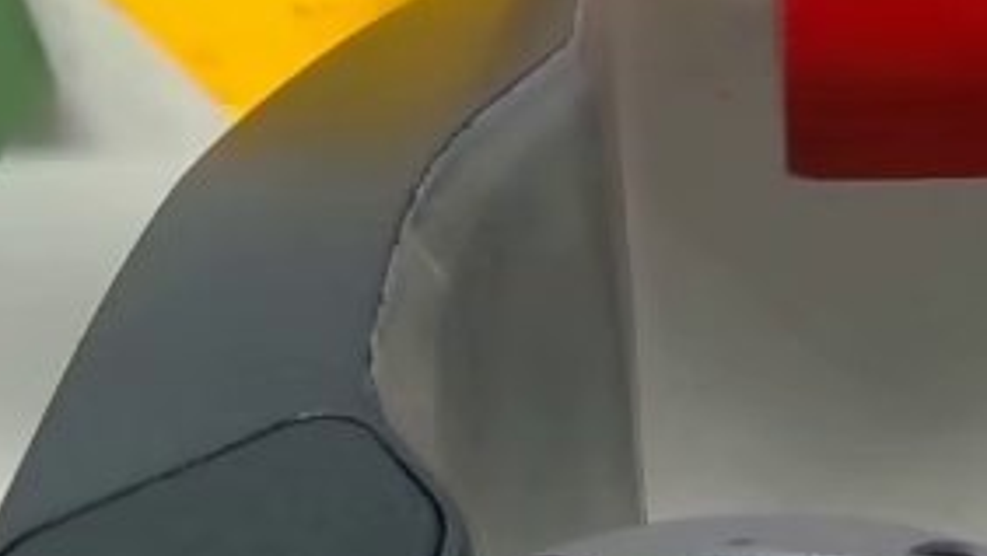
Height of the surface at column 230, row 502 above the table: 4 in
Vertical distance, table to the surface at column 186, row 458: 4 in
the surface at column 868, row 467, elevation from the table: 0 in
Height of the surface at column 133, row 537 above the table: 4 in
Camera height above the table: 6 in
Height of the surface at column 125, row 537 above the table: 4 in
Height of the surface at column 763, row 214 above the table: 0 in
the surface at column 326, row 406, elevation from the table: 4 in
